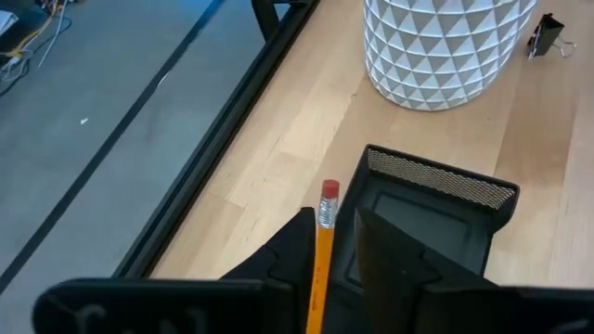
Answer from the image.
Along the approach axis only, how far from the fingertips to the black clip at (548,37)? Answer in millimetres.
198 millimetres
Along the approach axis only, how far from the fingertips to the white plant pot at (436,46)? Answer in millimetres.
137 millimetres
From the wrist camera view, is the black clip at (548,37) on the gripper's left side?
No
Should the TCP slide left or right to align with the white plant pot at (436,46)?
Right
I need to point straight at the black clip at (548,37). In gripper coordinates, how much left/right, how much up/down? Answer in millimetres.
214 millimetres right, 76 millimetres up
